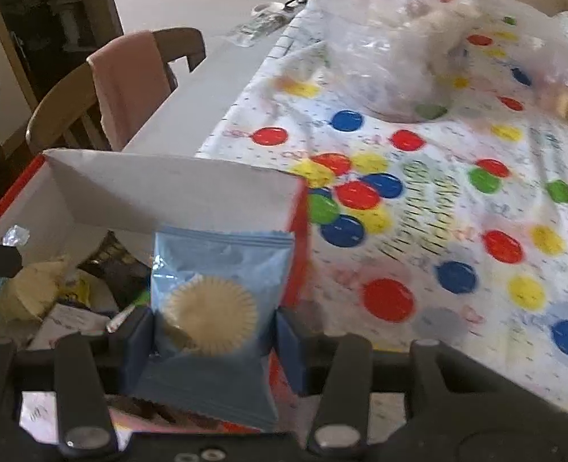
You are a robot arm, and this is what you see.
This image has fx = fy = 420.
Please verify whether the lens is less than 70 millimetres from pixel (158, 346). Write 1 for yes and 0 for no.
0
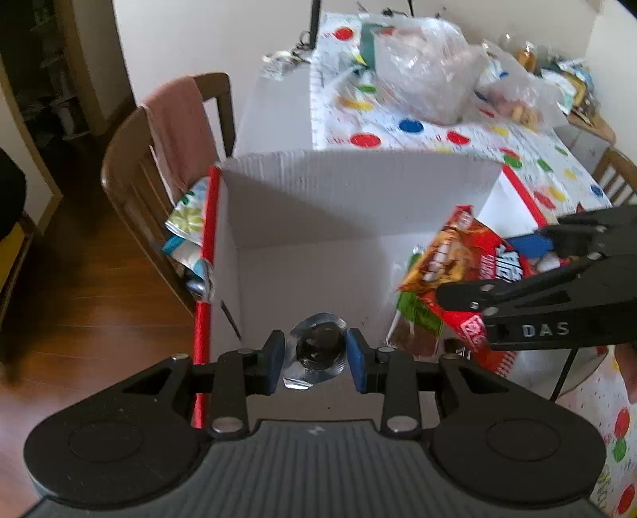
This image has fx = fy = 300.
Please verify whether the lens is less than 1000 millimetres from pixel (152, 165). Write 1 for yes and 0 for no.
1
